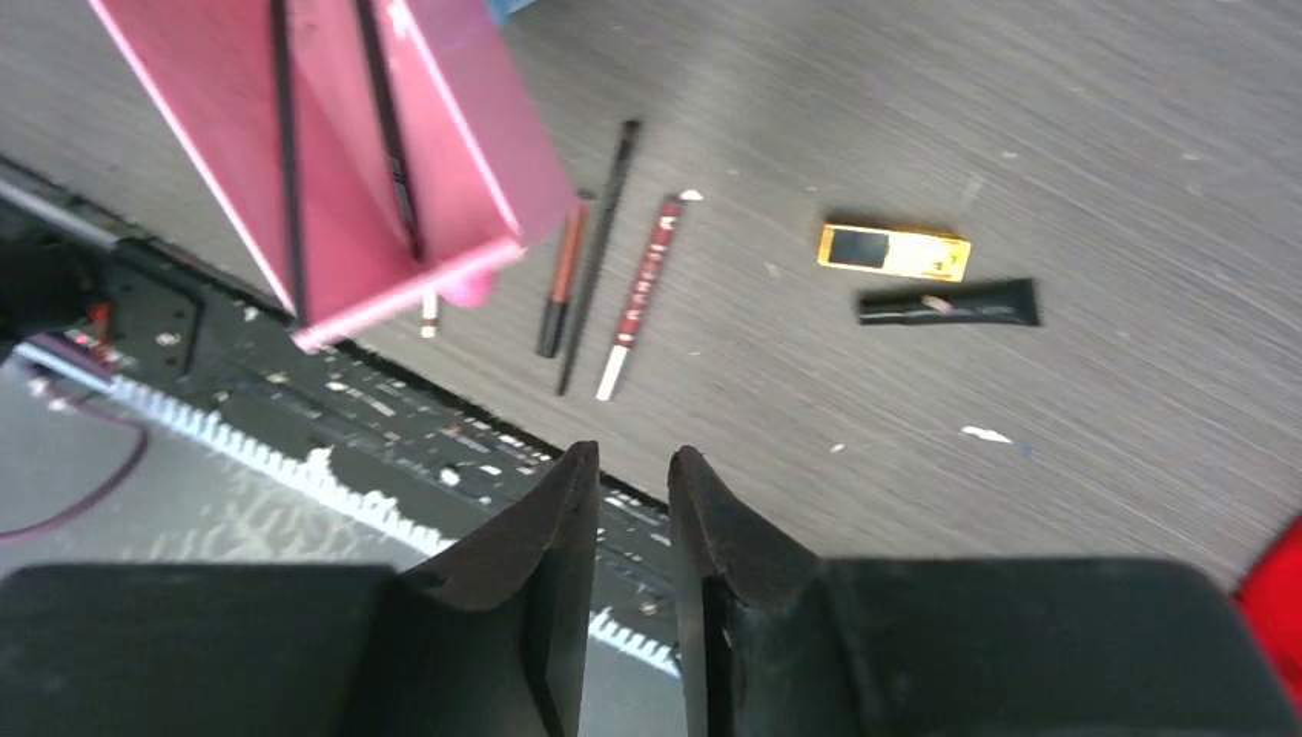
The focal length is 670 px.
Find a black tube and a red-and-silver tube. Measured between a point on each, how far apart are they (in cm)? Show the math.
Black tube: at (997, 303), depth ≈ 36.6 cm
Red-and-silver tube: at (671, 211), depth ≈ 38.1 cm
Offset in the image plane ≈ 18.8 cm
Depth offset = 38.1 - 36.6 = 1.5 cm
Total distance = sqrt(offset in the image plane^2 + depth offset^2) = sqrt(18.8^2 + 1.5^2) = 18.9 cm
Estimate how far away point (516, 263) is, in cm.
41.6
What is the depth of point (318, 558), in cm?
52.9
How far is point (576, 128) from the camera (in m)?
0.38
